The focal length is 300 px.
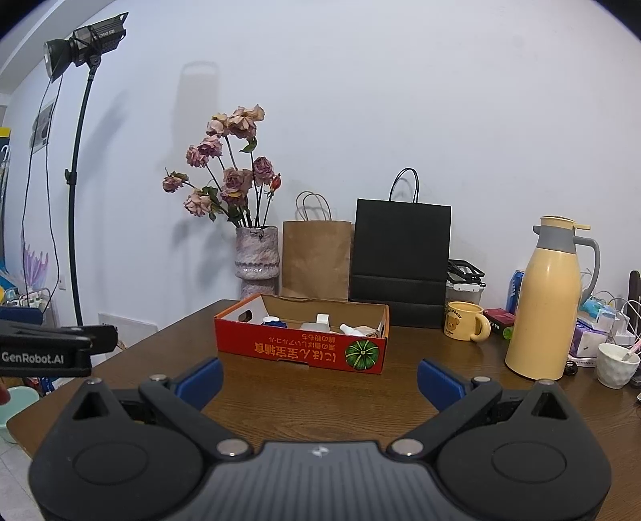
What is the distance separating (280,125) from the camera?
2.783 ft

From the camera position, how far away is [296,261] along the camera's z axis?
2.864ft

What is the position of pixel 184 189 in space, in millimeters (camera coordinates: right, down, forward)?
(-498, -361, 953)

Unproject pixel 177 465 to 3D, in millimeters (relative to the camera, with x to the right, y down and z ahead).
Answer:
(-28, 34, 45)

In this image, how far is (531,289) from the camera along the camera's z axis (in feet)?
1.535

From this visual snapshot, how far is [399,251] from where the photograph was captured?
2.481 ft

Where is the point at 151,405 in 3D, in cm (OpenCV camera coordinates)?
(-4.9, 3.3, 7.1)

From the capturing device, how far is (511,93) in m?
0.677

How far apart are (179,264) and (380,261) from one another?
28.70 inches

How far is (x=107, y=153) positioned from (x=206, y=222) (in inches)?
27.30

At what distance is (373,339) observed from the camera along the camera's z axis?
49.8cm

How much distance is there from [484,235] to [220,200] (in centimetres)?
81.2

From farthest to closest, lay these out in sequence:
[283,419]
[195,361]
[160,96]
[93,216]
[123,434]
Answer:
[93,216], [160,96], [195,361], [283,419], [123,434]

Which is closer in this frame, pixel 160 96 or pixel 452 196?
pixel 452 196

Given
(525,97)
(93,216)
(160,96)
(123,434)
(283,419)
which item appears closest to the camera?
(123,434)

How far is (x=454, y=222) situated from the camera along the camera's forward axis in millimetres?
816

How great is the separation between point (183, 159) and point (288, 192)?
438 millimetres

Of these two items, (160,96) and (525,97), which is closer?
(525,97)

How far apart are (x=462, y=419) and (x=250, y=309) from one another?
66.9cm

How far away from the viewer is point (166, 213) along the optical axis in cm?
98.7

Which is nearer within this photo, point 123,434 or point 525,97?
point 123,434

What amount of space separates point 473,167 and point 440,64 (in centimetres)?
37.6

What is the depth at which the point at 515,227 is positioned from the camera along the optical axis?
776 millimetres
